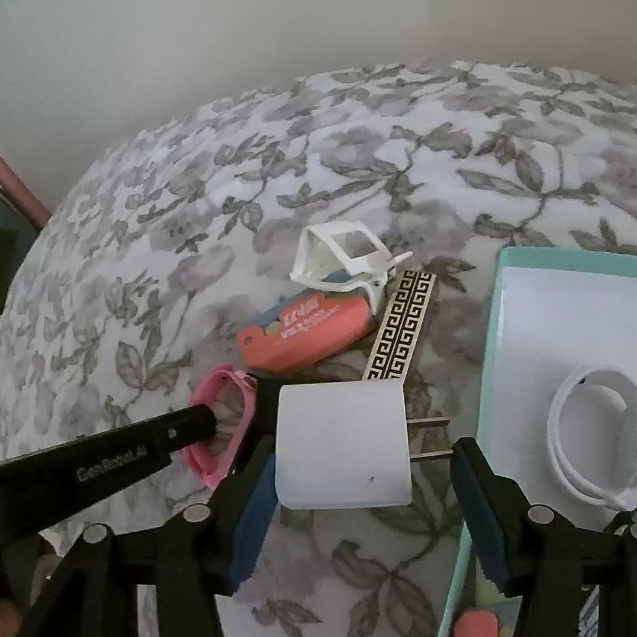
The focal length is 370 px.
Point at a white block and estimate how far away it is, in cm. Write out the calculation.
Pixel: (343, 449)
Opposite edges: (276, 448), (408, 441)
Size in the image = √((408 - 276)² + (448 - 441)²) = 132 px
Real size ≈ 4.1 cm
Depth = focal length · real size / size in the image = 370 · 4.1 / 132 = 11.5 cm
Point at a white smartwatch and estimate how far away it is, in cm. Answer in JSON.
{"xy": [635, 452], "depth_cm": 10.1}
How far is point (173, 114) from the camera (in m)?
0.503
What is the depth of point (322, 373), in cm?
19.0
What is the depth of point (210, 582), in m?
0.059
